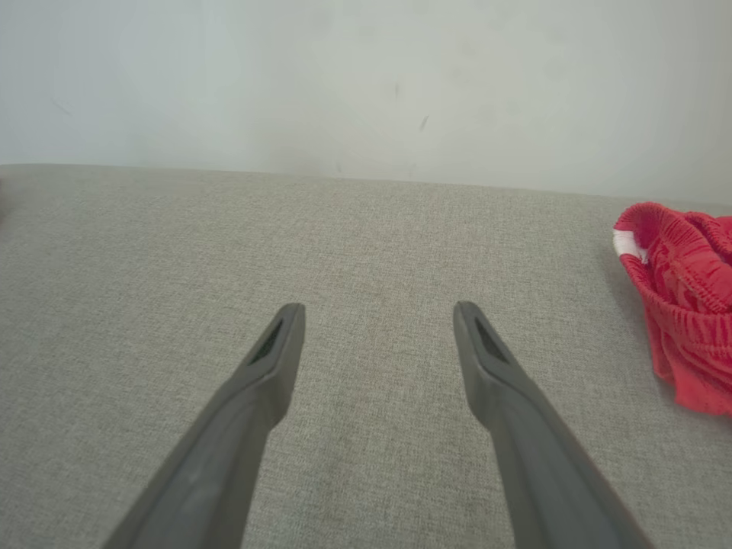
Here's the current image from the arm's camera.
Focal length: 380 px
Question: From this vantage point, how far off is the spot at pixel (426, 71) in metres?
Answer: 0.394 meters

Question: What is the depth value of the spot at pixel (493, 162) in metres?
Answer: 0.441 meters

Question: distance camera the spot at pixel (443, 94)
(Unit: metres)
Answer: 0.406 meters

